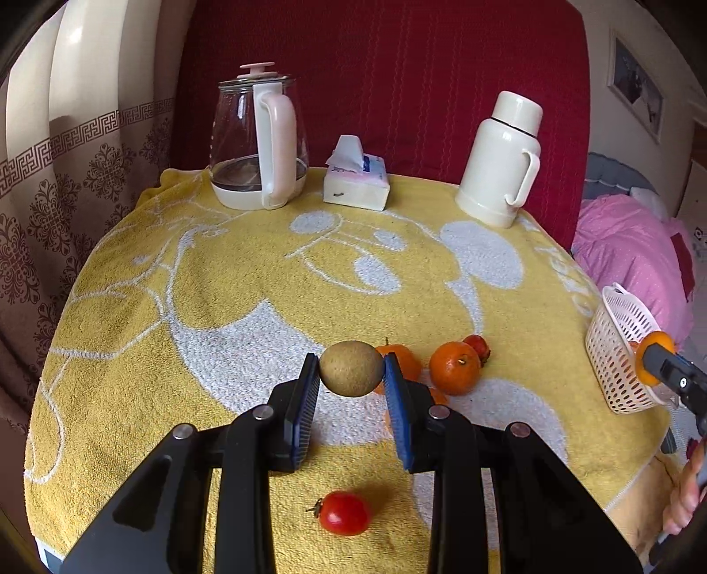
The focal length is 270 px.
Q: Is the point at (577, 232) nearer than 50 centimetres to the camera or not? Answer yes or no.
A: no
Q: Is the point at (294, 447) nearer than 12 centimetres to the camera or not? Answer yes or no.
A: yes
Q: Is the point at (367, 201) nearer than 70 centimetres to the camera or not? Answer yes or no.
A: yes
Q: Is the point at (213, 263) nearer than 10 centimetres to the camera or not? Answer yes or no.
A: no
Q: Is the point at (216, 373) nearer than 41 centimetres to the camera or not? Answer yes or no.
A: yes
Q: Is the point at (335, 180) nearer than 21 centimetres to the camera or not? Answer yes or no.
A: no
